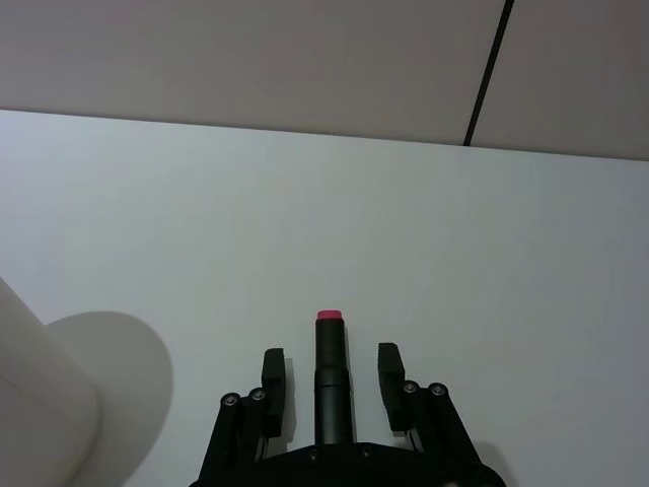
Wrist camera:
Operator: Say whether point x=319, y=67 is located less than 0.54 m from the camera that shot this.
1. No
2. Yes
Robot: 2. Yes
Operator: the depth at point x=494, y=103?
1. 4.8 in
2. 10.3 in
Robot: 2. 10.3 in
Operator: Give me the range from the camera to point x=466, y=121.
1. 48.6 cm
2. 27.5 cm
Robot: 2. 27.5 cm
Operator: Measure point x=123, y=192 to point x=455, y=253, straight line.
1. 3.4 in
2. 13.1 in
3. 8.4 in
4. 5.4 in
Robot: 3. 8.4 in
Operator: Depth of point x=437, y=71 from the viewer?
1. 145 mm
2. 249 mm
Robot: 2. 249 mm
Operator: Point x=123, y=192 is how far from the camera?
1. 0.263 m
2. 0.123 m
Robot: 1. 0.263 m
